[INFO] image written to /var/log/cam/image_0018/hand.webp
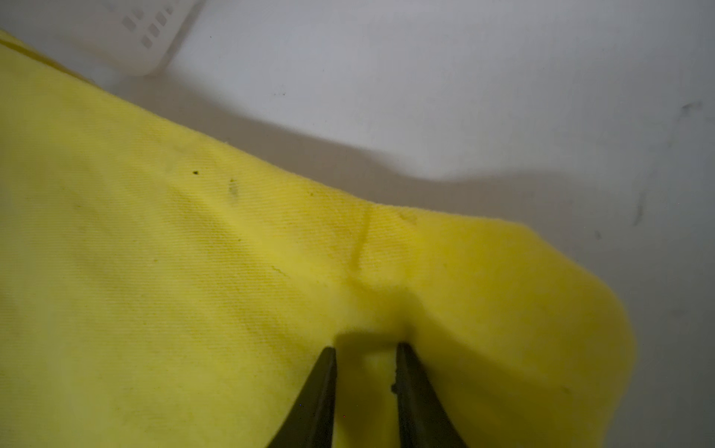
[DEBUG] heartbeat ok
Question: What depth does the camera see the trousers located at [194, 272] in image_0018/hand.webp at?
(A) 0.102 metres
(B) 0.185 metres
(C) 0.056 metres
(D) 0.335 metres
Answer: (A)

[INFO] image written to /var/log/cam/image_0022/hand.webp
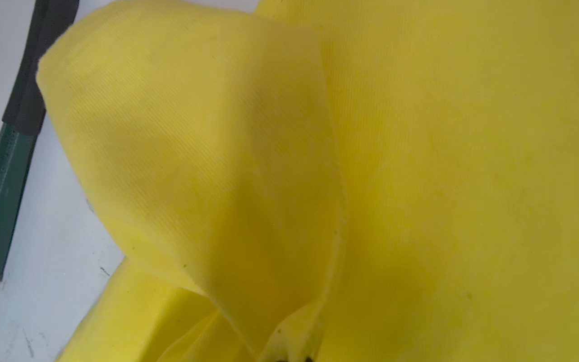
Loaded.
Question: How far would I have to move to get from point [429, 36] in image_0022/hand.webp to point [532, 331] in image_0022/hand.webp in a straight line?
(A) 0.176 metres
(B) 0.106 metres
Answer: (B)

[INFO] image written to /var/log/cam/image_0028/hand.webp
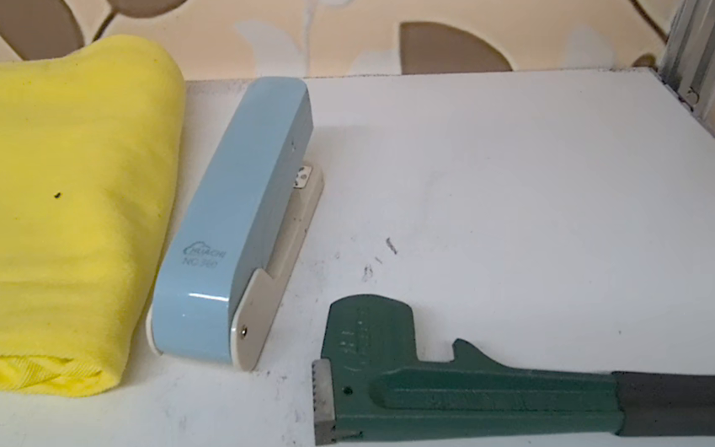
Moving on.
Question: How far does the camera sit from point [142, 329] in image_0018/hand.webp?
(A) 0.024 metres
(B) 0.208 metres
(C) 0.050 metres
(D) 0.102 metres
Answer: (D)

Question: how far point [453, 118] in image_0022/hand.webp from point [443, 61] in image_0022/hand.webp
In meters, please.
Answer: 0.022 metres

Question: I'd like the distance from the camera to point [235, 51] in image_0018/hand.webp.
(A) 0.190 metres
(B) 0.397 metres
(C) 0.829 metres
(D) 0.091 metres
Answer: (A)

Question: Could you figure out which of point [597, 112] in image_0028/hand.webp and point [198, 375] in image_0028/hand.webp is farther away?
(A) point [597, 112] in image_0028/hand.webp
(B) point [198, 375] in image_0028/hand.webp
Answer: (A)

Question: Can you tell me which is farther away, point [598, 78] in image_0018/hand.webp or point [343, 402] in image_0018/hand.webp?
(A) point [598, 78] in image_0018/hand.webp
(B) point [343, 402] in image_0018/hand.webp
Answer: (A)

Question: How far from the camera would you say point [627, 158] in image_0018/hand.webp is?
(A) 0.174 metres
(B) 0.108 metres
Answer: (B)

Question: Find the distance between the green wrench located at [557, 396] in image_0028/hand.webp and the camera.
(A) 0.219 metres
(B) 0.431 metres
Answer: (A)

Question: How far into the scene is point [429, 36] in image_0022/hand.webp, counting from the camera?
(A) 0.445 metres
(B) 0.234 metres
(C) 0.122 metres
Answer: (C)

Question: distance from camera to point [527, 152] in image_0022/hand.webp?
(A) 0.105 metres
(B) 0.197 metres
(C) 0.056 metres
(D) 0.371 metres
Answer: (A)

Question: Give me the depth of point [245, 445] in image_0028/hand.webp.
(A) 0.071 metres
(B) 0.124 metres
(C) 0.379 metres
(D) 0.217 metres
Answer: (D)

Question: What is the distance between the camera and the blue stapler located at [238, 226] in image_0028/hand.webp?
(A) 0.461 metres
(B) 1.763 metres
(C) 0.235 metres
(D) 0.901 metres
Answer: (C)

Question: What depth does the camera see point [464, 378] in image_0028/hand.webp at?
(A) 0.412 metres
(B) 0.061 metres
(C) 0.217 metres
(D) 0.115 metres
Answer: (C)

